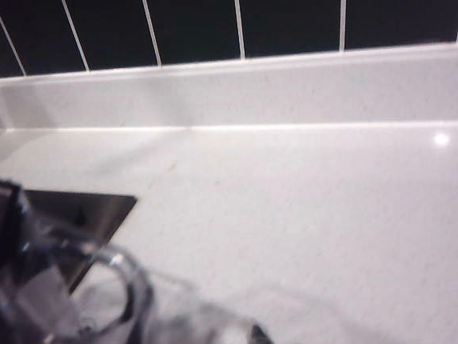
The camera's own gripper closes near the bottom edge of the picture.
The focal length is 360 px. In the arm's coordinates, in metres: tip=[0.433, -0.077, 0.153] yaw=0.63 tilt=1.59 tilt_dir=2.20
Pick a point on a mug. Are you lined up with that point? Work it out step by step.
Mug: pixel (66, 297)
Spot straight below the gripper: below the picture
Offset right in the picture ≈ -0.076 m
Offset up in the picture ≈ 0.075 m
Picture right, in the arm's axes = (cos(yaw), sin(yaw)) = (cos(0.63), sin(0.63)) = (0.808, 0.589)
Picture up, in the arm's axes = (-sin(yaw), cos(yaw)) = (-0.589, 0.808)
Move = offset right · picture right + offset up · picture up = -0.076 · (0.808, 0.589) + 0.075 · (-0.589, 0.808) = (-0.106, 0.016) m
Target = tip + move = (0.433, -0.077) + (-0.106, 0.016) = (0.327, -0.061) m
Length of the move = √((-0.106)² + 0.016²) = 0.107 m
Lined up (within 0.02 m)? 0.107 ≥ 0.02, so no
